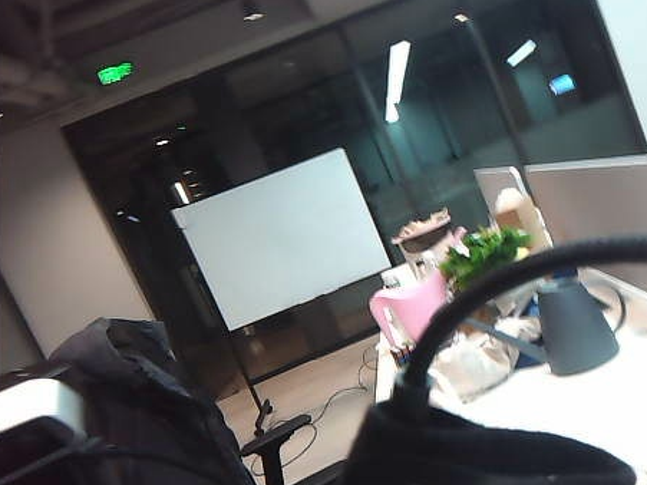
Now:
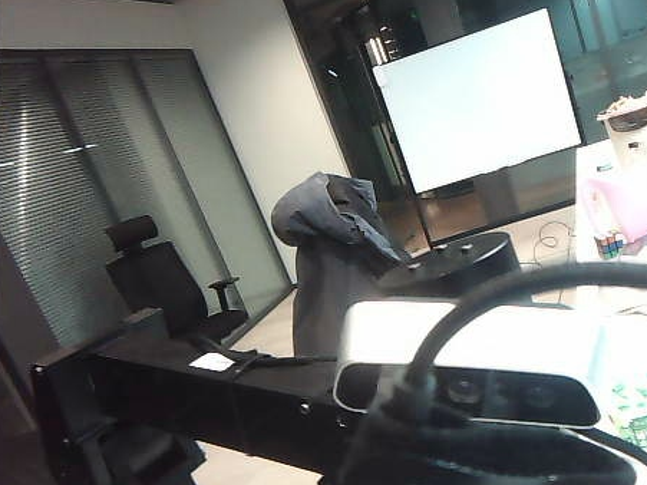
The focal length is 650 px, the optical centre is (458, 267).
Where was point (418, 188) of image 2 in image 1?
[231, 325]
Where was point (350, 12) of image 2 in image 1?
[150, 158]
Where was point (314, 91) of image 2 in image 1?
[111, 237]
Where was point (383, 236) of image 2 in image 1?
[172, 374]
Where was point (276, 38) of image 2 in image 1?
[64, 187]
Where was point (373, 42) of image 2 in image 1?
[178, 185]
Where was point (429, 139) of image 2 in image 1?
[239, 276]
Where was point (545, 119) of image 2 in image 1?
[354, 247]
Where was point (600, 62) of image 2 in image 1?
[404, 192]
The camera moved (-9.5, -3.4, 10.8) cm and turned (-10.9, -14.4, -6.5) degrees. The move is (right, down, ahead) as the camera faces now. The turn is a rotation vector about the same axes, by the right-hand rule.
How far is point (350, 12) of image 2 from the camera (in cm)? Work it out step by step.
In image 1: (150, 158)
Lens distortion: small
Without the rotation = (150, 158) rotated by (10.9, 14.4, 6.5) degrees = (342, 14)
Disparity in x = 342 - 350 = -8 px, too small to triangulate
Estimated depth ~ 551.8 cm
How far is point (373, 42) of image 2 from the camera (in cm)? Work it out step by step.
In image 1: (178, 185)
Lens distortion: small
Without the rotation = (178, 185) rotated by (10.9, 14.4, 6.5) degrees = (366, 43)
Disparity in x = 366 - 373 = -7 px, too small to triangulate
Estimated depth ~ 555.3 cm
